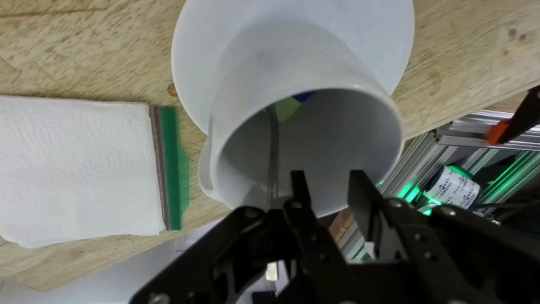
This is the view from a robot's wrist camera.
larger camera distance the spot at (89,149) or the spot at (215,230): the spot at (89,149)
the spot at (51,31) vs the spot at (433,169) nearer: the spot at (51,31)
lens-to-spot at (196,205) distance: 13.3 in
